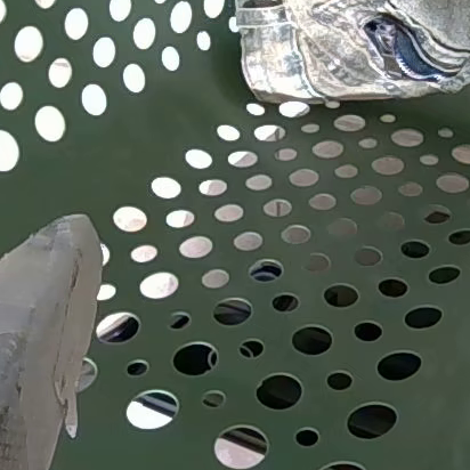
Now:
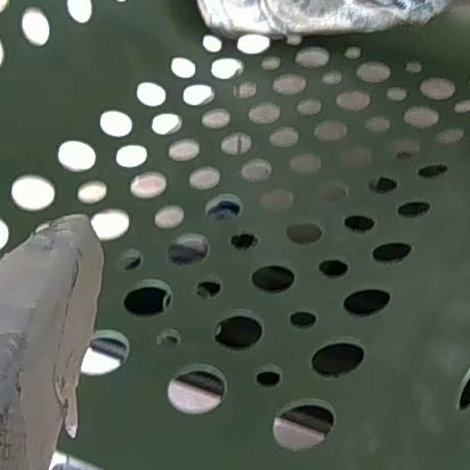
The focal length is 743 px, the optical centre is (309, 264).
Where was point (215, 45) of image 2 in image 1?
[258, 110]
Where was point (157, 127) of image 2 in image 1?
[204, 190]
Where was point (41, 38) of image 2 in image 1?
[99, 109]
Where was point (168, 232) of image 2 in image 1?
[214, 292]
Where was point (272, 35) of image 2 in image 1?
[311, 101]
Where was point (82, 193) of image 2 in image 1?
[135, 254]
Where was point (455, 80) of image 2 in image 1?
out of view
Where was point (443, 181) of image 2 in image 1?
out of view
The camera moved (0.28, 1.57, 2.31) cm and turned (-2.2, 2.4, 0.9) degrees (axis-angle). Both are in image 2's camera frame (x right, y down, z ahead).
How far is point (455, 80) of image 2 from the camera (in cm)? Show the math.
Match in image 1: out of view, so can't triangulate
Depth ≈ 35.9 cm
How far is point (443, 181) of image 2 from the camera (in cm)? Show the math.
Match in image 1: out of view, so can't triangulate
Depth ≈ 30.0 cm
